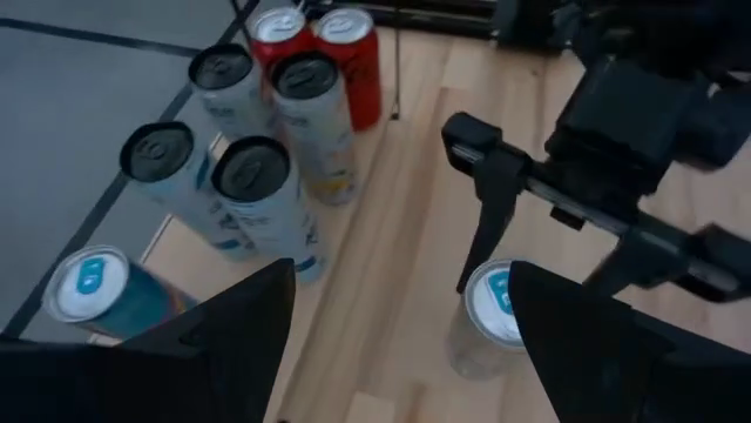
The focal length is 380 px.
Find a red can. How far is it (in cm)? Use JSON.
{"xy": [347, 37], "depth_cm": 36.6}
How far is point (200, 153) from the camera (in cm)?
27.1
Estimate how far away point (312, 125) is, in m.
0.30
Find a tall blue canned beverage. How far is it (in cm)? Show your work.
Location: (256, 174)
Edges: (246, 229), (305, 192)
Size in the image = sqrt((305 - 246)**2 + (229 - 192)**2) = 70 px
Actual size ~ 4.8 cm
Distance from the camera = focal length * actual size / size in the image = 380 * 4.8 / 70 = 26.1 cm
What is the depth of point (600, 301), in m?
0.08
